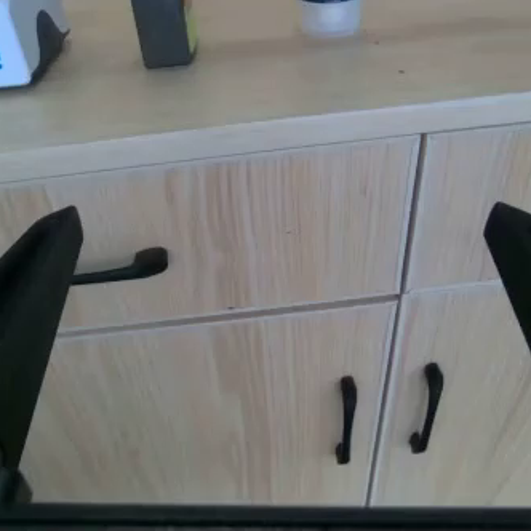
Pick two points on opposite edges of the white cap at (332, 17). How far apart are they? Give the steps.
Real span: about 4.3 cm
Endpoints: (302, 19), (359, 16)
Span in pixels = sqrt((359 - 302)^2 + (19 - 16)^2) = 57 px
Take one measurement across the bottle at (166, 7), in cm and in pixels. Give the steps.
Real span: about 3.9 cm
Endpoints: (133, 14), (190, 3)
Span in pixels = sqrt((190 - 133)^2 + (14 - 3)^2) = 58 px
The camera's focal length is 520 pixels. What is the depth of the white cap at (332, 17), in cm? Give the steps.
Distance = focal length * real span / span in pixels = 520 * 4.3 / 57 = 39.2 cm
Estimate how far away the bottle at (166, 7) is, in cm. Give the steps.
Distance = focal length * real span / span in pixels = 520 * 3.9 / 58 = 35.0 cm
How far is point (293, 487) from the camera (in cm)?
63.2
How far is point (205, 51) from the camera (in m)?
0.391
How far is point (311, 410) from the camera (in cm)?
51.8
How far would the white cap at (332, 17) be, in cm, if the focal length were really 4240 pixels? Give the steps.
Distance = focal length * real span / span in pixels = 4240 * 4.3 / 57 = 319.9 cm
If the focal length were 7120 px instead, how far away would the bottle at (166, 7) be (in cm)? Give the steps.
Distance = focal length * real span / span in pixels = 7120 * 3.9 / 58 = 478.8 cm
